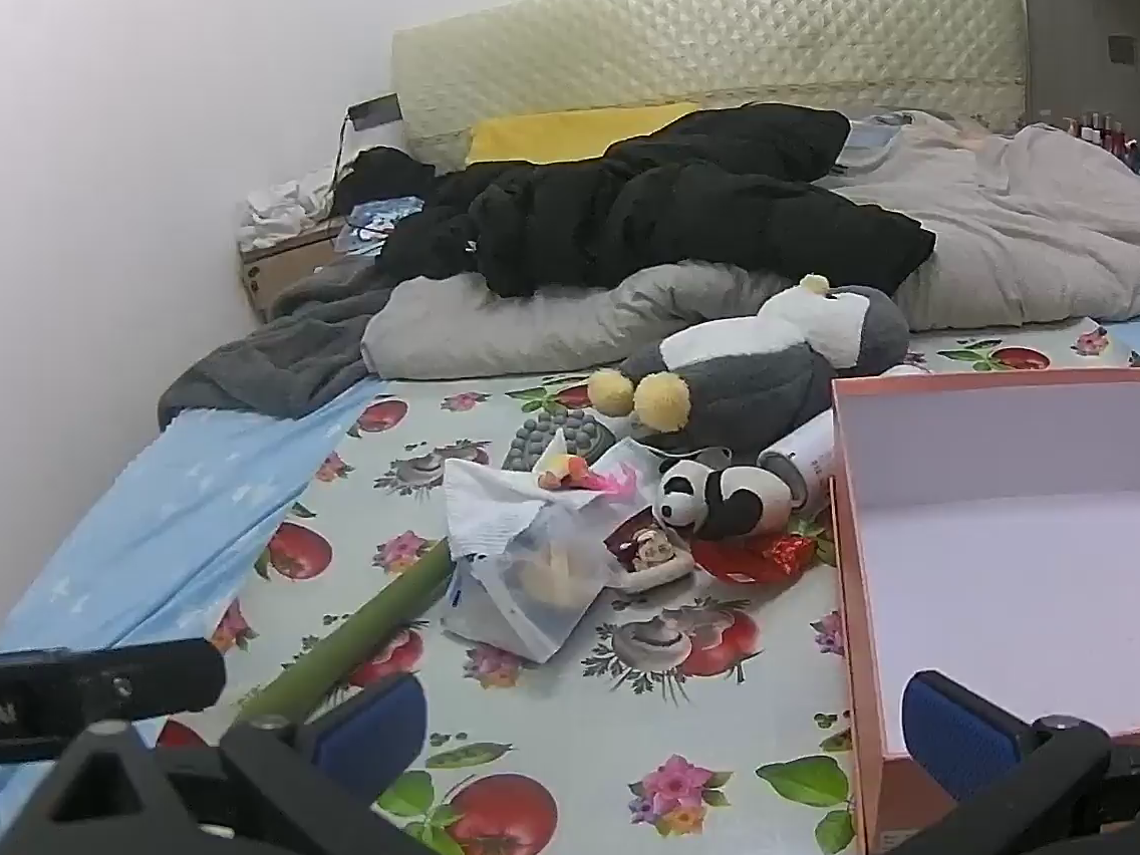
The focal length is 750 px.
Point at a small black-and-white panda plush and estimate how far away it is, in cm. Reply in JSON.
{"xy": [700, 502], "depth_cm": 57.4}
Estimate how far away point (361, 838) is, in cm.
6.0
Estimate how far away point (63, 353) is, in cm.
123.0
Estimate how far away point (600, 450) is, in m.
0.688
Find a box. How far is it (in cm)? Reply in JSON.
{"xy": [1085, 543], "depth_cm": 52.4}
